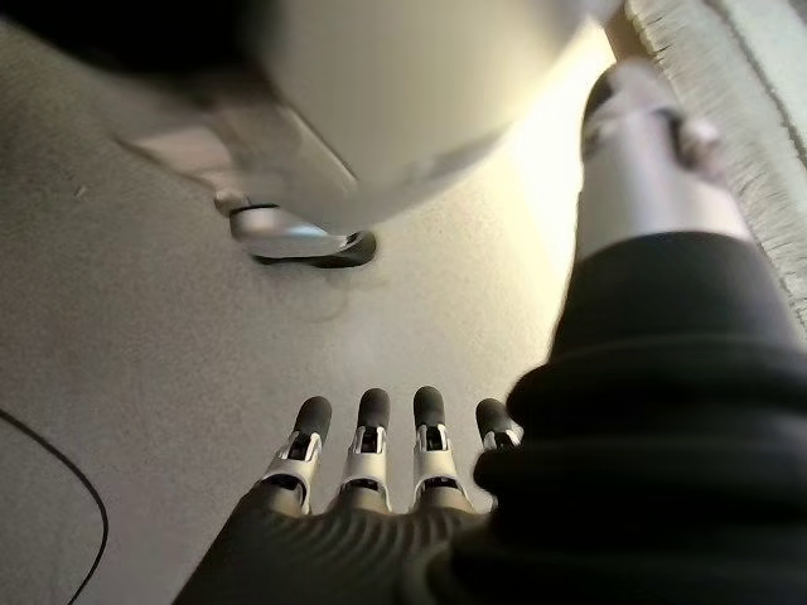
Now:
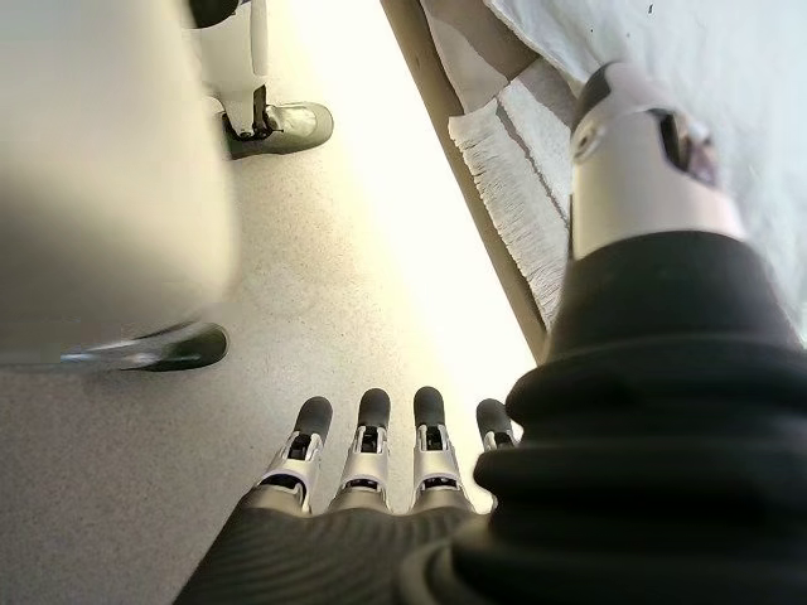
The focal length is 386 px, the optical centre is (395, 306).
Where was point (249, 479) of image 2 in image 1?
[393, 376]
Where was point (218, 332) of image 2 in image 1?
[370, 234]
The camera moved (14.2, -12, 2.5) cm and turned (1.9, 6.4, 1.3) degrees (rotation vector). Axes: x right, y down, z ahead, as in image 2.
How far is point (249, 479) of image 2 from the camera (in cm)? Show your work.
Same point in image 1: (393, 376)
Lens distortion: small
Without the rotation = (393, 376) rotated by (-1.9, -6.4, -1.3) degrees = (351, 390)
Parallax in x = 351 - 249 = 102 px
Pixels from centre = 351 - 395 = -44 px
Depth = (focal length · move right - pixels from centre · move ahead) / parallax = (386 · 14.2 - (-44) · 2.5) / 102 = (5481.2 - (-110)) / 102 = 5591.2 / 102 = 54.8 cm
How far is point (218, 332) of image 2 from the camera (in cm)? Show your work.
Same point in image 1: (370, 234)
Lens distortion: small
Without the rotation = (370, 234) rotated by (-1.9, -6.4, -1.3) degrees = (325, 247)
Parallax in x = 325 - 218 = 107 px
Pixels from centre = 325 - 395 = -70 px
Depth = (focal length · move right - pixels from centre · move ahead) / parallax = (386 · 14.2 - (-70) · 2.5) / 107 = (5481.2 - (-175)) / 107 = 5656.2 / 107 = 52.9 cm
